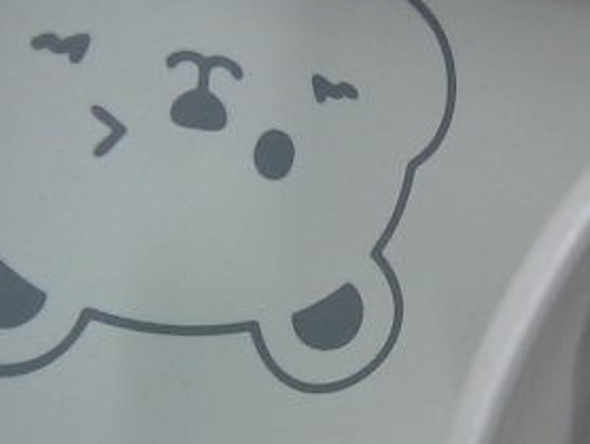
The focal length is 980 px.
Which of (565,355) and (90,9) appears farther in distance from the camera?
(90,9)

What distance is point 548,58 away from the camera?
233 mm

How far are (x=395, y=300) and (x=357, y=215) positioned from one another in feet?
0.072

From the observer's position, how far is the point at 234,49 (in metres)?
0.211

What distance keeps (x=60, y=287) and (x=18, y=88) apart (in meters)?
0.041

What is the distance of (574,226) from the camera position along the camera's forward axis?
0.161 meters

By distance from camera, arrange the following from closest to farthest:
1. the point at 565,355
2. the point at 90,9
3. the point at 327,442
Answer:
the point at 565,355, the point at 90,9, the point at 327,442

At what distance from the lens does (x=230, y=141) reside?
21.2 cm

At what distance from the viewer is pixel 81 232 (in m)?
0.205

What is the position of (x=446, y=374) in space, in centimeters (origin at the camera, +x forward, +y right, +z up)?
(23.2, 3.6, -3.6)

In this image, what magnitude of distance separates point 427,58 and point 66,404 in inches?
4.31

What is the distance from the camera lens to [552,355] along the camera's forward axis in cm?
16.7

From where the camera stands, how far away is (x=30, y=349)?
20.3 centimetres

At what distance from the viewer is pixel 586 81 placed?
0.236 meters

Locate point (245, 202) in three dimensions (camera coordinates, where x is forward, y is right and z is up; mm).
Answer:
(214, -11, 4)

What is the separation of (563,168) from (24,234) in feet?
0.411

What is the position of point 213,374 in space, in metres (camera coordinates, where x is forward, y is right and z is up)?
(0.215, -0.018, -0.033)

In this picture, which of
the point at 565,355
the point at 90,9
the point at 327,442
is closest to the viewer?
the point at 565,355

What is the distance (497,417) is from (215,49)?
99 mm

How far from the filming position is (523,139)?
0.232 m

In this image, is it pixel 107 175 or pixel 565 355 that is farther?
pixel 107 175

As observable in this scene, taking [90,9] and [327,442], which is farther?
[327,442]

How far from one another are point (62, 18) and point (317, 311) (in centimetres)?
8.2
